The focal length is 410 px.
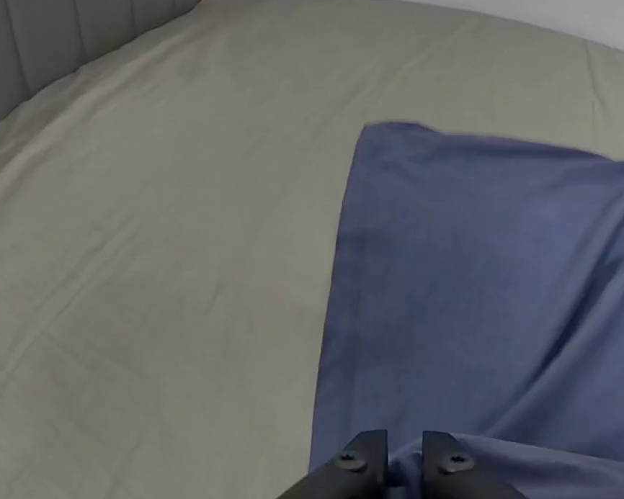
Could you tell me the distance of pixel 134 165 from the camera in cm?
38.1

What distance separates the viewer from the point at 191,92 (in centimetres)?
49.0

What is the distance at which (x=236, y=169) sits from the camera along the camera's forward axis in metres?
0.362

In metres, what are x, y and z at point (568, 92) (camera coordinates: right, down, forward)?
(0.368, -0.242, 0.495)

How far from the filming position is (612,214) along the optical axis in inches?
11.39

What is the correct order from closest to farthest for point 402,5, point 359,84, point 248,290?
point 248,290 → point 359,84 → point 402,5

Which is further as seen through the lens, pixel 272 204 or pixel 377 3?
pixel 377 3

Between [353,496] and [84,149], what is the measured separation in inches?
18.04

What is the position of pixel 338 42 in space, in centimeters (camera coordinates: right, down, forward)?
(3.0, -33.7, 61.3)

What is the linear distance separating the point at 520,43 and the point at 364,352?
2.429 ft

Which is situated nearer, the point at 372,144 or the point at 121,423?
the point at 121,423

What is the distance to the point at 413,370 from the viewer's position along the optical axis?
219mm

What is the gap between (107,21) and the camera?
0.681m

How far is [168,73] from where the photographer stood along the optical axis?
54.8 centimetres

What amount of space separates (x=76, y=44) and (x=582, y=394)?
2.857 ft

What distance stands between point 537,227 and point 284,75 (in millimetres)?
377

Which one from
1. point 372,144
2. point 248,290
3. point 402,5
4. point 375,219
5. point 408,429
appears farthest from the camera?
point 402,5

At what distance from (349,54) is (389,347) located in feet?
1.603

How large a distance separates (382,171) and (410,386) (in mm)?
200

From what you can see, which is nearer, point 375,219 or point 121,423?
point 121,423

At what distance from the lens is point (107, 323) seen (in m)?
0.254

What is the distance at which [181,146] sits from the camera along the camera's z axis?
39.7 cm

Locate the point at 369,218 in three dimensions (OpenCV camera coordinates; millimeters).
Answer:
(43, -24, 308)
